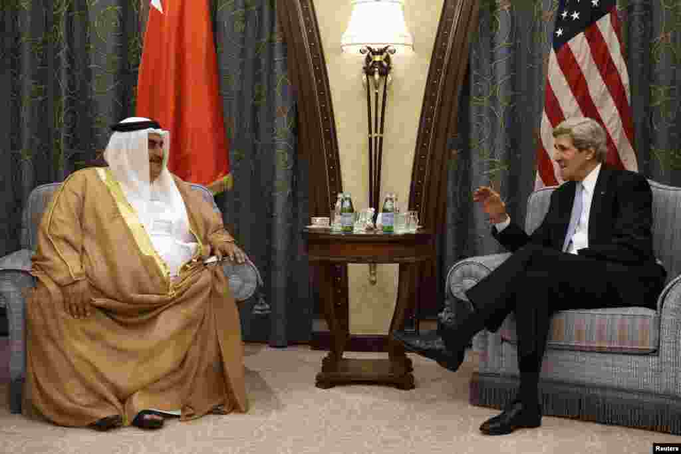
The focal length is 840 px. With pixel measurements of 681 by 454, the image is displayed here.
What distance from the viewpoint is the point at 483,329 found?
11.8 feet

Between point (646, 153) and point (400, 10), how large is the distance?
1.54 metres

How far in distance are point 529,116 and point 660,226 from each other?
3.76 ft

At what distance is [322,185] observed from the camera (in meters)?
4.66

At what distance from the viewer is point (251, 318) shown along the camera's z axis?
194 inches

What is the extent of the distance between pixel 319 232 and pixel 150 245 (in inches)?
31.1

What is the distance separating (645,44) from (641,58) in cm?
8

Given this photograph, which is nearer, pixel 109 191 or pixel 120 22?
pixel 109 191

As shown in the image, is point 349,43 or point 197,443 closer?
point 197,443

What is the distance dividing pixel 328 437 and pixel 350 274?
1.69m

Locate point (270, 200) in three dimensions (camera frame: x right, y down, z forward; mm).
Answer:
(-407, -154, 4879)

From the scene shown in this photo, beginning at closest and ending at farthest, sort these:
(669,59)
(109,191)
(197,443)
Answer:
(197,443)
(109,191)
(669,59)

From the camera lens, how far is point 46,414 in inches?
132

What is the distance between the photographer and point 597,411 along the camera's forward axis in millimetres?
3434

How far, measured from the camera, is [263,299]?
174 inches

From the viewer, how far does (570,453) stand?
305 cm

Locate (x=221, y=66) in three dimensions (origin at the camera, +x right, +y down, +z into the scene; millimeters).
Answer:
(-677, -909, 4773)

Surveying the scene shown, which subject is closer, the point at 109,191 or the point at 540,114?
the point at 109,191

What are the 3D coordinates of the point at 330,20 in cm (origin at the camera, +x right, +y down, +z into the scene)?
(-5, -115, 470)

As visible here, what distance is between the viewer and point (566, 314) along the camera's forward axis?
135 inches

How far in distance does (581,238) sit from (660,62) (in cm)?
133

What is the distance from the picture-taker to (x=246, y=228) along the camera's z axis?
4875 millimetres

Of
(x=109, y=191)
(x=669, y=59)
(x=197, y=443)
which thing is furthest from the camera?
(x=669, y=59)
